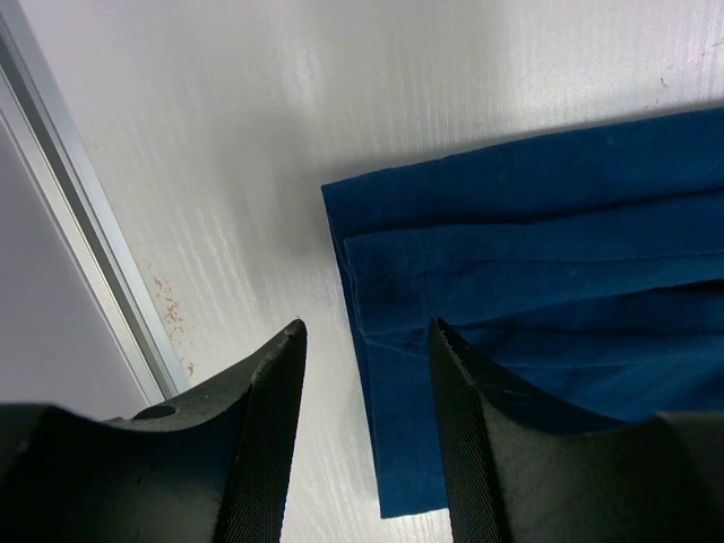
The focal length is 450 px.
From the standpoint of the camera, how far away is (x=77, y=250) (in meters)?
0.222

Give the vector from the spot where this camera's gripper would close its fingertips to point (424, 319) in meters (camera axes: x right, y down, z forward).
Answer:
(0.023, -0.001, 0.018)

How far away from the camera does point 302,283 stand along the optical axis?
0.599ft

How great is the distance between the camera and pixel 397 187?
156 millimetres

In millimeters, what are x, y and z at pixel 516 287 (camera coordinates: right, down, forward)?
(55, 5, 163)

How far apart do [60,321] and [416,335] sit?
0.591ft

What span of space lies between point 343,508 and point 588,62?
239 mm

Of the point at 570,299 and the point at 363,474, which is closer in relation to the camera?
the point at 570,299

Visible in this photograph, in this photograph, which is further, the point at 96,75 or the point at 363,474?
the point at 363,474

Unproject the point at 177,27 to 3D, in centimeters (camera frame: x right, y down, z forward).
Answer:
(-6.2, -7.9, 14.2)

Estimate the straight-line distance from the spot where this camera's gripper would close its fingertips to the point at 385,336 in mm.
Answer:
29

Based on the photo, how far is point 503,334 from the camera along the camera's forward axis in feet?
0.584

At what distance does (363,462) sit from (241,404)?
0.167 meters

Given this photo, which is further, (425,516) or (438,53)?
(425,516)

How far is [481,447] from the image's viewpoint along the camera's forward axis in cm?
7.8

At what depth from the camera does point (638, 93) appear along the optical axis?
0.505 feet

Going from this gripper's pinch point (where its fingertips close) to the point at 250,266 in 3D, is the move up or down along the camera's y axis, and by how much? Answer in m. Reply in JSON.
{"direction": "up", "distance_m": 0.021}

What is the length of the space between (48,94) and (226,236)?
0.078 m

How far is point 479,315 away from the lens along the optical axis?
0.551 feet

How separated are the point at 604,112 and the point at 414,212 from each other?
7.7cm

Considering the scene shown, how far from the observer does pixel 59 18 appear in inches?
5.52

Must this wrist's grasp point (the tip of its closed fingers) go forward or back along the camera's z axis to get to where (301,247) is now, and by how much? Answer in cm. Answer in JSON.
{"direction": "forward", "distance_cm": 2.6}

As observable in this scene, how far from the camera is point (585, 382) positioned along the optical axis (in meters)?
0.191

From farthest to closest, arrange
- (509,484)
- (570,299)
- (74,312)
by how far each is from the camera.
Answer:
(74,312)
(570,299)
(509,484)

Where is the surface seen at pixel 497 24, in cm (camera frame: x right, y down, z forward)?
(4.2, -8.2, 14.4)

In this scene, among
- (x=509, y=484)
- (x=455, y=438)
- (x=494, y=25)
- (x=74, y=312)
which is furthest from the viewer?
(x=74, y=312)

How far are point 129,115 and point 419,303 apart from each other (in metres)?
0.122
